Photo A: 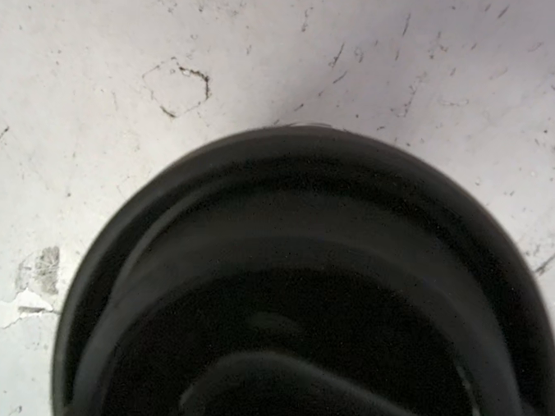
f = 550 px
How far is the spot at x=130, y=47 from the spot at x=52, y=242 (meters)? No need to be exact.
0.08

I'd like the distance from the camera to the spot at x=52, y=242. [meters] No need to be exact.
0.22

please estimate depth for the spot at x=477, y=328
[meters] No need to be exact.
0.08

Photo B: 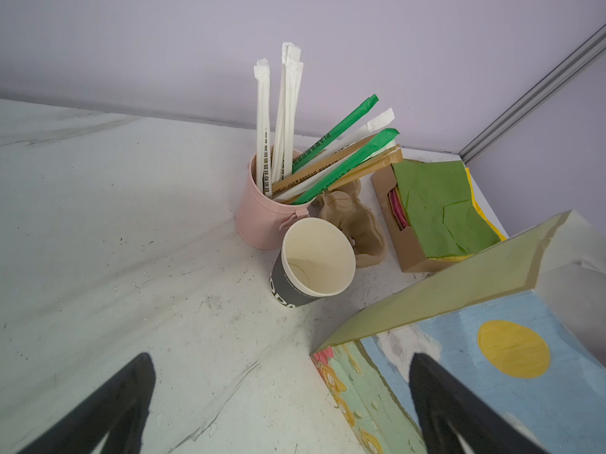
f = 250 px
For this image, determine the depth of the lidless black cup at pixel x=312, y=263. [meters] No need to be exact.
0.36

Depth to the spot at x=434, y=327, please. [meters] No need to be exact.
0.18

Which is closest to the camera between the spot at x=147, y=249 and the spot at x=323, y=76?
spot at x=147, y=249

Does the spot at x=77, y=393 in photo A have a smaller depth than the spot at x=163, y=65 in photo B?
Yep

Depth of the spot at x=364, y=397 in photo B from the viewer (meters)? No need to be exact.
0.27

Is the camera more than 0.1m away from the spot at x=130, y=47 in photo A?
Yep

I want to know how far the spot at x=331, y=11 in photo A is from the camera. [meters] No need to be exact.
0.19

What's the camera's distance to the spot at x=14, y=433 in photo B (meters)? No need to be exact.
0.21

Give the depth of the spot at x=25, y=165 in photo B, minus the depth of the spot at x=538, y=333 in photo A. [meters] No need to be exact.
0.21

